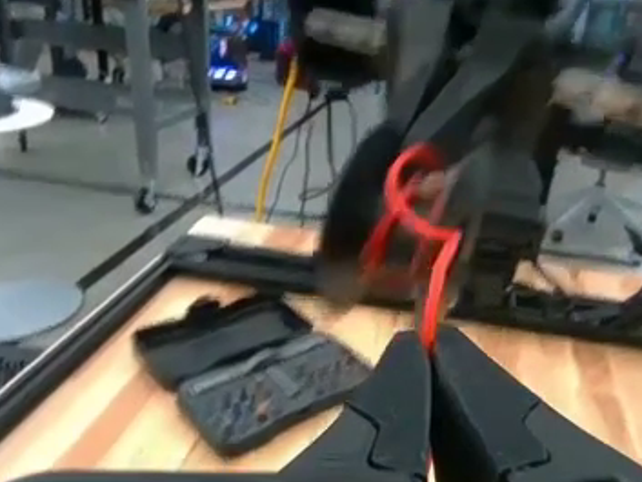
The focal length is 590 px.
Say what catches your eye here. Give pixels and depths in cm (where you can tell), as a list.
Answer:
- thin red wire [419, 226]
- dark case [253, 366]: 52.9 cm

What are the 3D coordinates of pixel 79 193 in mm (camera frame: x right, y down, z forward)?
(-1175, -230, 3005)

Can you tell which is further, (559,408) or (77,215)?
(77,215)

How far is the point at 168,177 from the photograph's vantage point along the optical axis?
3222mm

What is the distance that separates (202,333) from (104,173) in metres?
2.890

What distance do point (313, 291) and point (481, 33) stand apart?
48.0cm

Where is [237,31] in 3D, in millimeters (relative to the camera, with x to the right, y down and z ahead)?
(-679, -1731, 4992)

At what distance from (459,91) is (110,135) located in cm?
399.0

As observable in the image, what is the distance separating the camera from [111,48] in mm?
3253

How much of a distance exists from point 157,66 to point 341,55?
127.26 inches

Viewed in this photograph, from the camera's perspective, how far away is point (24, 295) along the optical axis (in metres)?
2.090

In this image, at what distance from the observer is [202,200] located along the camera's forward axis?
298.2 centimetres

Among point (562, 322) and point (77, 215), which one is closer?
point (562, 322)

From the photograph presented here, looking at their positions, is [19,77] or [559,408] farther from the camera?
[19,77]

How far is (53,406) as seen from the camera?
509 mm

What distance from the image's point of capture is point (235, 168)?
3.388m

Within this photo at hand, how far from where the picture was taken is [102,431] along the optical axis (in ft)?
1.584

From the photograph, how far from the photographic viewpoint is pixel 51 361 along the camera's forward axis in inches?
21.19
